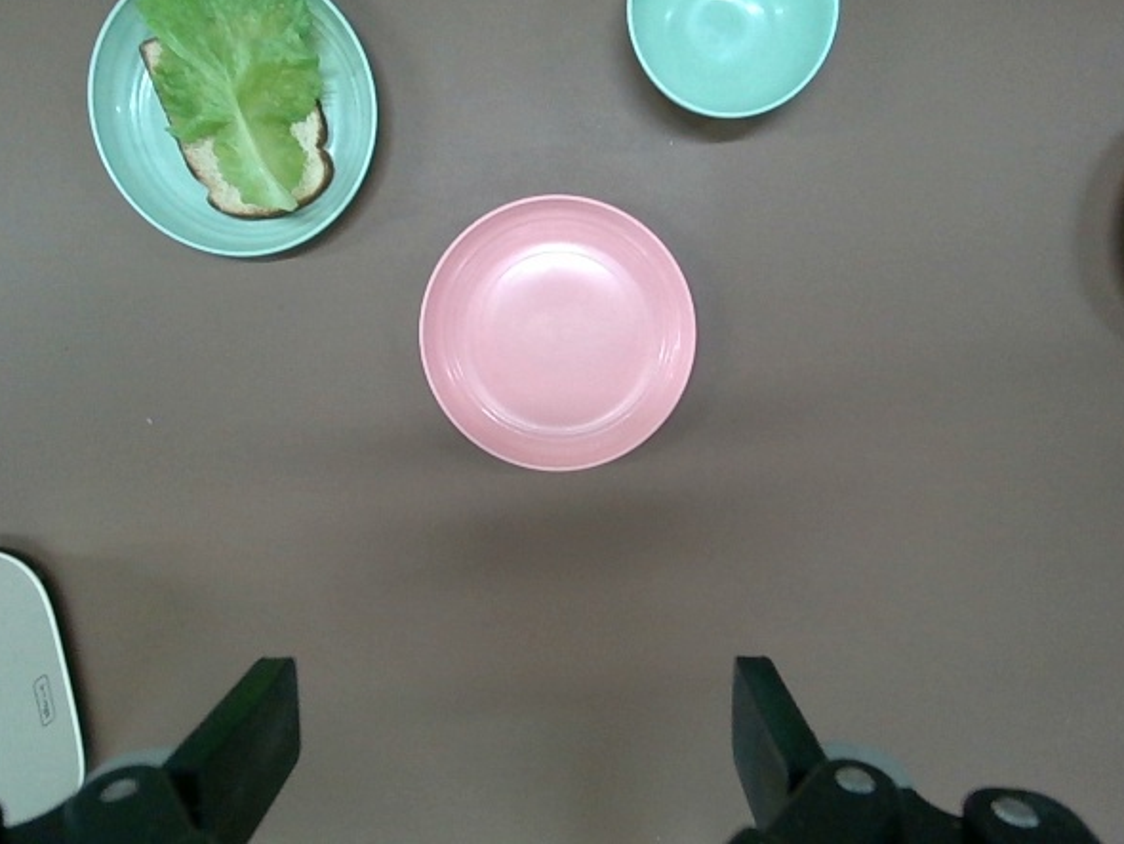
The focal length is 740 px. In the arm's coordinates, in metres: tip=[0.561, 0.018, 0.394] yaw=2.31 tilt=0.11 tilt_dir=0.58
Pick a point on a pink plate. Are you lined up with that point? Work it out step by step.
Pink plate: pixel (555, 328)
Where the gripper would land: (559, 376)
Gap right in the image ≈ -0.002 m
Gap up in the image ≈ 0.036 m
Image right, in the arm's axes = (cos(yaw), sin(yaw)) = (cos(2.31), sin(2.31)) = (-0.674, 0.739)
Image up, in the arm's axes = (-sin(yaw), cos(yaw)) = (-0.739, -0.674)
Move = gap right · image right + gap up · image up = -0.002 · (-0.674, 0.739) + 0.036 · (-0.739, -0.674) = (-0.025, -0.026) m
New position = tip + move = (0.561, 0.018) + (-0.025, -0.026) = (0.536, -0.008) m
Distance to move = √((-0.025)² + (-0.026)²) = 0.036 m
Lined up (within 0.02 m)? 0.036 ≥ 0.02, so no
